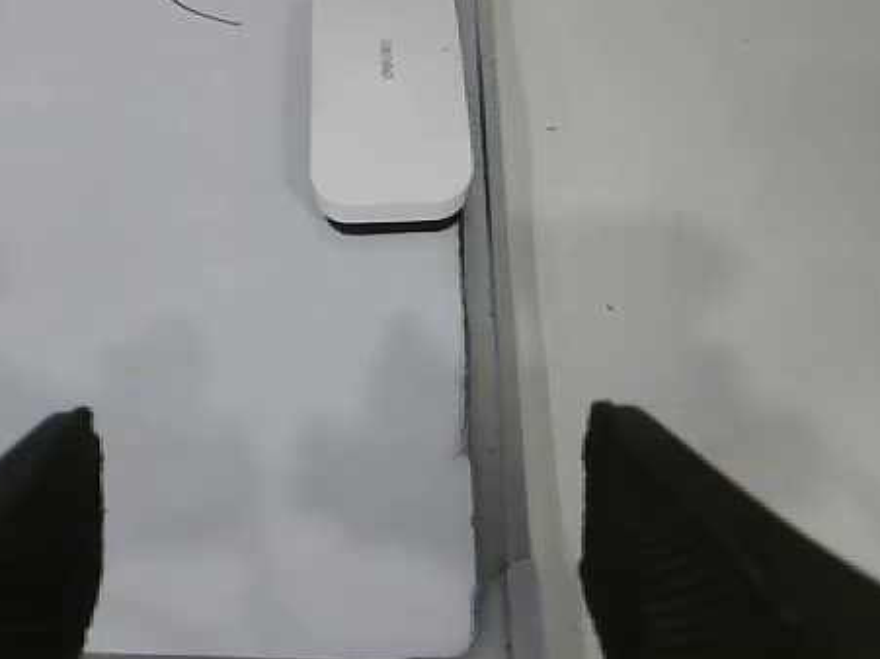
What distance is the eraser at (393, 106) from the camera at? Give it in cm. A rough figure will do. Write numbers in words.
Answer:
thirty-six centimetres
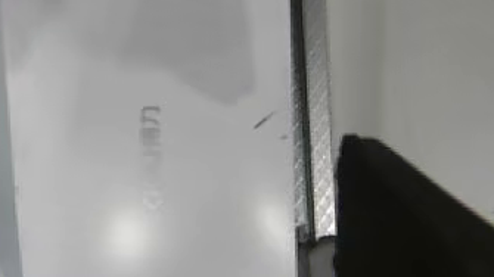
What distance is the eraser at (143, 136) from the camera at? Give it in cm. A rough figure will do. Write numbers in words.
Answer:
fifteen centimetres
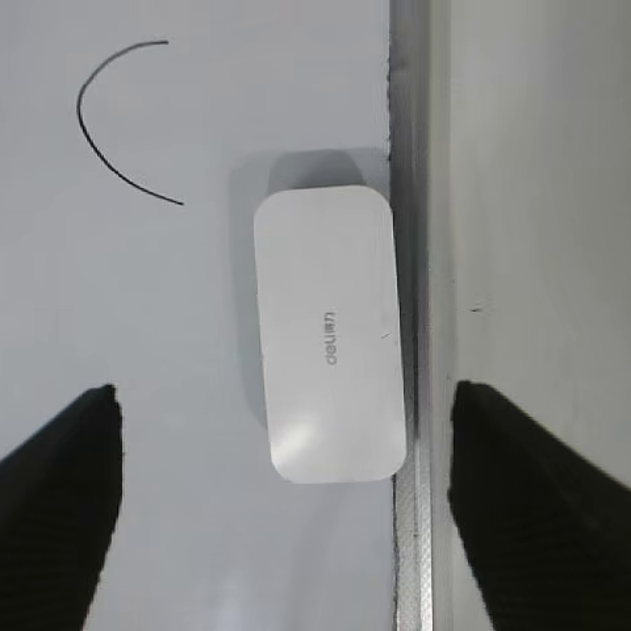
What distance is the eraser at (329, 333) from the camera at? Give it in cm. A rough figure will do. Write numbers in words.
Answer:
twenty-seven centimetres
